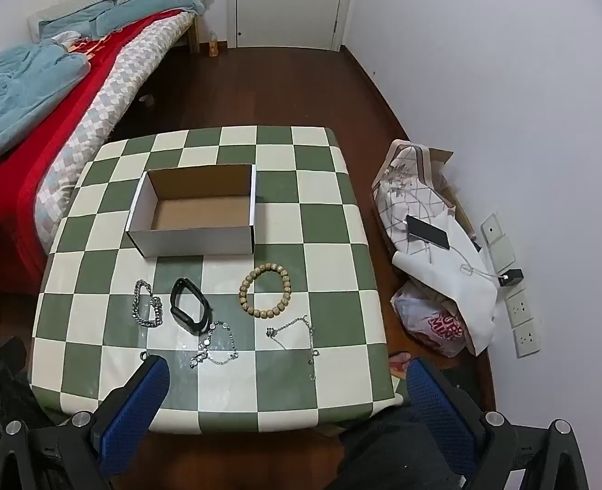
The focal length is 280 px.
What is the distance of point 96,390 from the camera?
273 mm

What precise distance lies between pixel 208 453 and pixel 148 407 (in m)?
0.71

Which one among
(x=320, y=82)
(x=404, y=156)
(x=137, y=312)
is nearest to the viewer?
(x=137, y=312)

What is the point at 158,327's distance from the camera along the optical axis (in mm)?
337

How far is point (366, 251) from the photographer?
441mm

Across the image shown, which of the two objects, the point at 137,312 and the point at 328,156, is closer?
the point at 137,312

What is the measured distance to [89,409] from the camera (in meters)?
0.26

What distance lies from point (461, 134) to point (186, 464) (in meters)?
1.37

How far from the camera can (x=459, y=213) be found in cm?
87.5

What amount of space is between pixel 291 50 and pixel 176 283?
2.28 metres

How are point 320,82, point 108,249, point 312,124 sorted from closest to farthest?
point 108,249, point 312,124, point 320,82

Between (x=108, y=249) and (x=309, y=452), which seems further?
(x=309, y=452)

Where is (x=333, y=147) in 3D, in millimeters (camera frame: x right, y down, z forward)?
(68, -203, 566)

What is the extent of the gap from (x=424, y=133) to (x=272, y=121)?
2.363 feet

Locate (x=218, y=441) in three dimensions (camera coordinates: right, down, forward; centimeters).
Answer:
(-21.5, 50.8, 58.9)

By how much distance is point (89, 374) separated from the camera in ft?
0.92

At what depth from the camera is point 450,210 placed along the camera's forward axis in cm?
86.4

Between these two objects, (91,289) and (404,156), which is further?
(404,156)

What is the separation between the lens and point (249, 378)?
320 millimetres

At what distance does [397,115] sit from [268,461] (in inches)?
62.22

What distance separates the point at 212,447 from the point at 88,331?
0.49 m

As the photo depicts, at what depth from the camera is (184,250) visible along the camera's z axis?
1.267 feet

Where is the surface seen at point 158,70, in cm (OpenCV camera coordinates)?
(-101.8, -133.4, 161.9)
